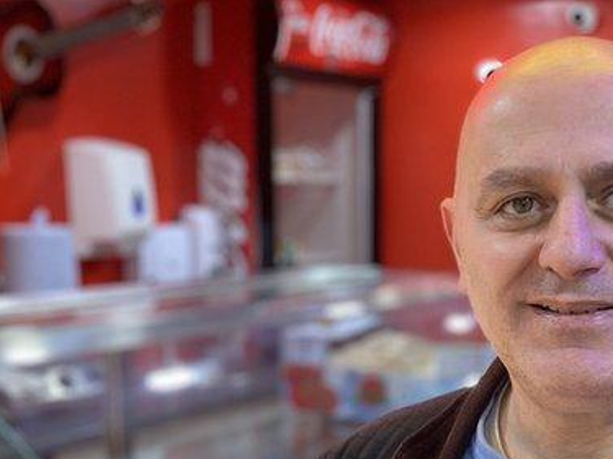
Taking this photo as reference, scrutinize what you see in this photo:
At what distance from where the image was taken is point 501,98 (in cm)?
61

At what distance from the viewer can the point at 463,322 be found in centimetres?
317

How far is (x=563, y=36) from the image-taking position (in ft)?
2.24

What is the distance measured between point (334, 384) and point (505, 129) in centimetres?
252

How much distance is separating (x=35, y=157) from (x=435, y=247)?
182 inches

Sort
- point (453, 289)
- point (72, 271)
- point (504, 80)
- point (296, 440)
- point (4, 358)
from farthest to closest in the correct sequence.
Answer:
point (72, 271), point (453, 289), point (296, 440), point (4, 358), point (504, 80)

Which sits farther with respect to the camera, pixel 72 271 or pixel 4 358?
pixel 72 271

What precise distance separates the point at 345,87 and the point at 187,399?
3.25 m

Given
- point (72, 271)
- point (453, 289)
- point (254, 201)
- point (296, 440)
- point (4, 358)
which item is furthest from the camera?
point (254, 201)

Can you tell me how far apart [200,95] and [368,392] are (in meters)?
3.56

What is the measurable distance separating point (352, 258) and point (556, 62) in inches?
217

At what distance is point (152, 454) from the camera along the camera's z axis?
316cm

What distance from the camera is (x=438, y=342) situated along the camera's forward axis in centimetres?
315

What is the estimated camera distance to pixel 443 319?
3.44m

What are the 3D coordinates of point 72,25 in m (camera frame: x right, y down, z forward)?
(-1.13, -1.00, 5.31)

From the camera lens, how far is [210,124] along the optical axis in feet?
20.0

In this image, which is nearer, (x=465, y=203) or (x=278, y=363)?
(x=465, y=203)

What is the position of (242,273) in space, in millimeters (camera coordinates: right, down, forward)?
(-358, 259, 6015)

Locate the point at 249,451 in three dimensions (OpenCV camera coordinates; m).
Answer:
(-0.16, 0.64, 2.97)

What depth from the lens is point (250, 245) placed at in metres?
6.03

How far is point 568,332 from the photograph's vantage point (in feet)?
1.95

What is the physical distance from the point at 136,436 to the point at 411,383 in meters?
0.99

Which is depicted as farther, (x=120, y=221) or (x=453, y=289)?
(x=120, y=221)
